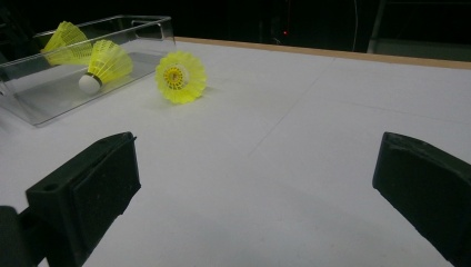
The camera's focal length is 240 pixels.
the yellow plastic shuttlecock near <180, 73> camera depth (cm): 31.3
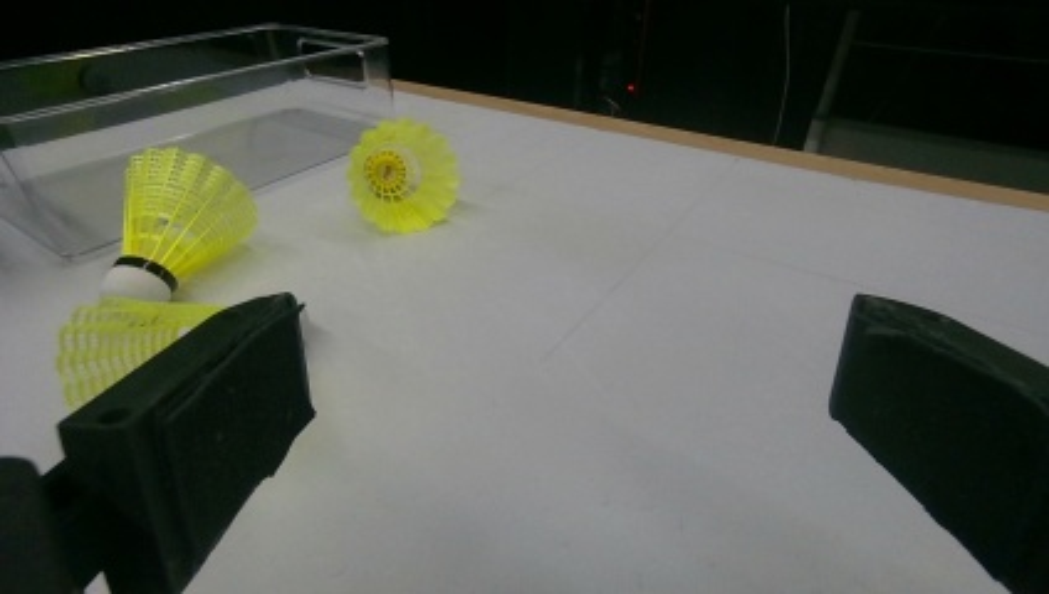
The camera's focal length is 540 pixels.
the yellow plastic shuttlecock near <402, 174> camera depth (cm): 32.9
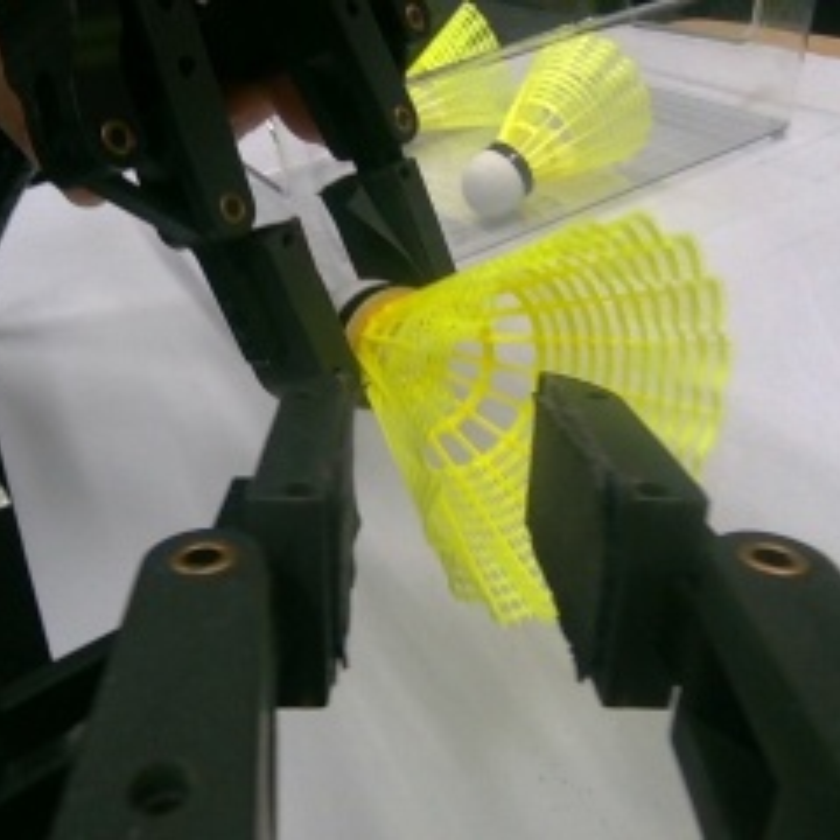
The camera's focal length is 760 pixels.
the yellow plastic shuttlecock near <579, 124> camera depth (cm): 30.0
